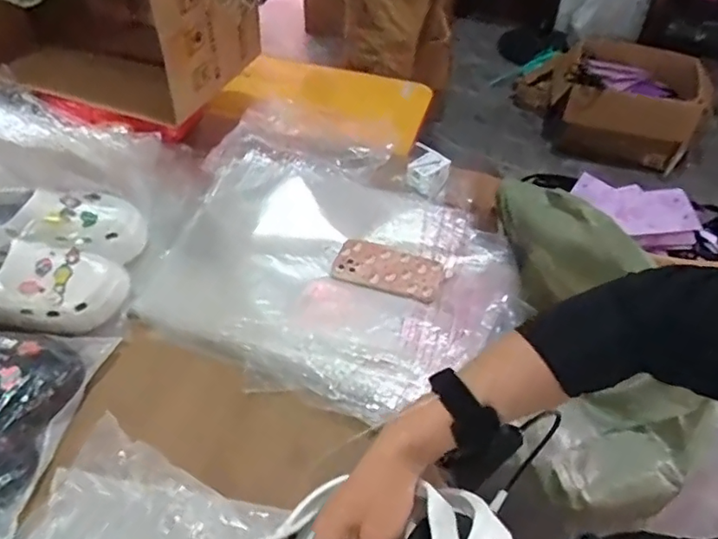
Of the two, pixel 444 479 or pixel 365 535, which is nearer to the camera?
pixel 365 535

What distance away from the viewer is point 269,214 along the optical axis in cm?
89.2

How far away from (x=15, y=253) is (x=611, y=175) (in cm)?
188.1

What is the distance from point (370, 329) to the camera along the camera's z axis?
74.5 centimetres

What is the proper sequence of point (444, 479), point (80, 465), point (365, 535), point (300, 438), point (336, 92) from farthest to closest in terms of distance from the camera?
point (336, 92) → point (300, 438) → point (80, 465) → point (444, 479) → point (365, 535)

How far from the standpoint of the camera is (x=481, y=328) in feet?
2.59

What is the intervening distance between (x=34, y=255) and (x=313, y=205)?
390 mm

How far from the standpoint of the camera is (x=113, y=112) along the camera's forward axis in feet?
3.13

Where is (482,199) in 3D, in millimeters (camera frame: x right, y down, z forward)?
(220, -123, 988)

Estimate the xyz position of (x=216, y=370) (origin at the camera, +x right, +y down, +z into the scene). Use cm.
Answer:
(-19.0, 13.5, 76.6)

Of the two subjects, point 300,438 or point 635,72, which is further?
point 635,72

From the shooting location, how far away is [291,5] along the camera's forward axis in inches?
86.54

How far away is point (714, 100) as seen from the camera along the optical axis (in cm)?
195.0

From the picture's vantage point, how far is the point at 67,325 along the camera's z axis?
0.78 metres

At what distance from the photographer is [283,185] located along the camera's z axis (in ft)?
3.03

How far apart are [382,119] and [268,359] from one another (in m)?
0.80

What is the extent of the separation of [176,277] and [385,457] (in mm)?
509

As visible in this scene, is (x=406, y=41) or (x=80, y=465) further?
(x=406, y=41)

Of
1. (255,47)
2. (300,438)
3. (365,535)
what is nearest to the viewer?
(365,535)

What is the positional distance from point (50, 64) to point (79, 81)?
0.159 feet

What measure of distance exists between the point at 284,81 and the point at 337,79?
126 millimetres

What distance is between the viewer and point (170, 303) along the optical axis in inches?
31.33

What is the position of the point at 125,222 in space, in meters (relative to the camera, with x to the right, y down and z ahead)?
(-0.340, -0.069, 0.841)
